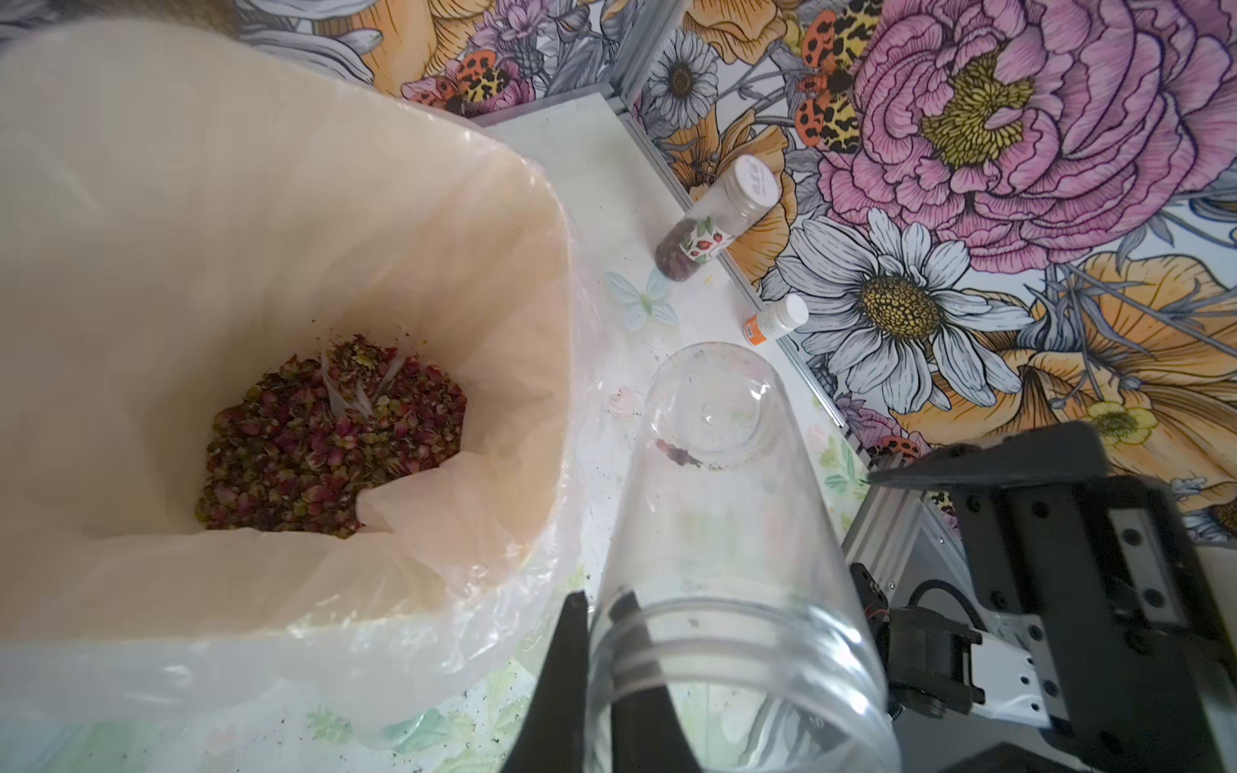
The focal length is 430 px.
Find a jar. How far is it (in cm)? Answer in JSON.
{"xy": [741, 197], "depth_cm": 48.1}
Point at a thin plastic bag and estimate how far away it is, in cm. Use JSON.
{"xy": [238, 210], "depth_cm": 23.0}
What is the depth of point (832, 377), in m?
0.738
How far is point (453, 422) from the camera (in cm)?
39.2
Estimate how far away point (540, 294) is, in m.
0.223
